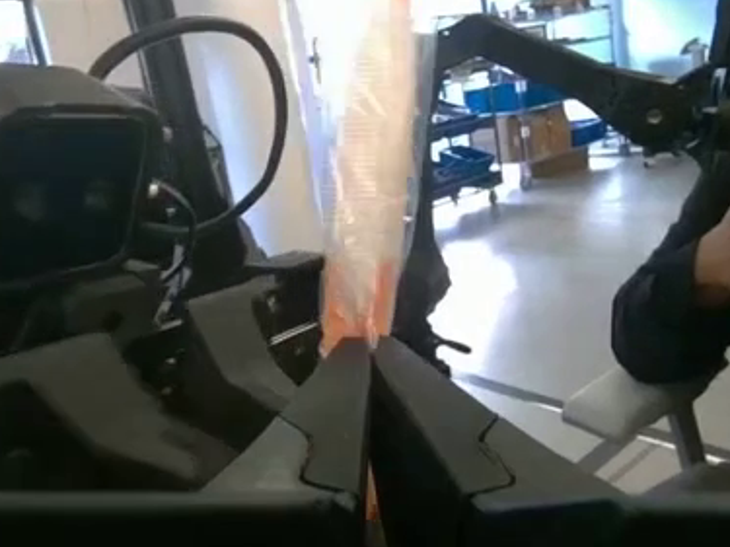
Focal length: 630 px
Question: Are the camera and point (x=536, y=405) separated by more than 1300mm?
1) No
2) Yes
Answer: 2

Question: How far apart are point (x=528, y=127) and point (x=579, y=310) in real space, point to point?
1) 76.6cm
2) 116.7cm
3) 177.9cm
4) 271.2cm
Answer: 4

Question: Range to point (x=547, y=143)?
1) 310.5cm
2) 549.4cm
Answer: 2

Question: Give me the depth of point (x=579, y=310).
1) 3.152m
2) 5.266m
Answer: 1

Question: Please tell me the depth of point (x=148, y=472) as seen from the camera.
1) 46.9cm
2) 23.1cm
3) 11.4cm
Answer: 3

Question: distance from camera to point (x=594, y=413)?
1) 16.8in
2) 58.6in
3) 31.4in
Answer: 3

